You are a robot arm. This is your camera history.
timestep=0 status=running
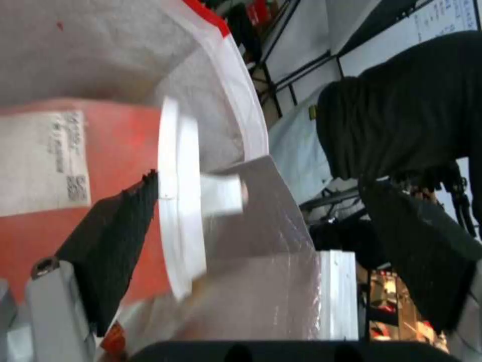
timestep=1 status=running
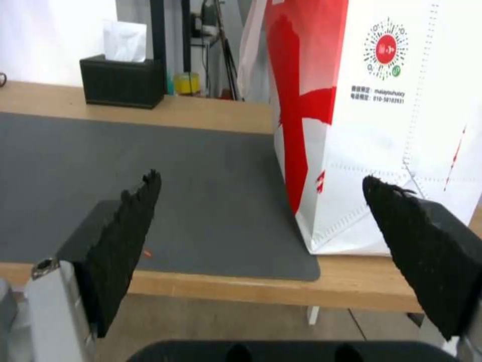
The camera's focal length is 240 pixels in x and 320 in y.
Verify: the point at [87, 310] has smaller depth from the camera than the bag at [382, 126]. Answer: Yes
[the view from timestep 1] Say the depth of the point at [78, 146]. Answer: Approximately 50.5 centimetres.
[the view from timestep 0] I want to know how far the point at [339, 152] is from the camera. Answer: Roughly 91.3 centimetres from the viewpoint.
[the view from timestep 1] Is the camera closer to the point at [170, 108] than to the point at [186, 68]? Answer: Yes
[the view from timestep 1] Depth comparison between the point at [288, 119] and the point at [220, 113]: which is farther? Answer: It would be the point at [220, 113].
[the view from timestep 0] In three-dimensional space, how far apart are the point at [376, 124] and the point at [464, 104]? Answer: I get 22.8 centimetres.
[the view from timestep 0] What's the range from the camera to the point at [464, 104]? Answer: About 68.9 centimetres.
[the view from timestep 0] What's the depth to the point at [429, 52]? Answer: The point at [429, 52] sits about 74.8 centimetres away.
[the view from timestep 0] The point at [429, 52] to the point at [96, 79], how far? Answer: Just about 91.6 centimetres.
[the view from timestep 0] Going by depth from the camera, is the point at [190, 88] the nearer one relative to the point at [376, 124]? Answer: Yes
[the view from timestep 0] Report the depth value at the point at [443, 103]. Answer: It's about 71.7 centimetres away.
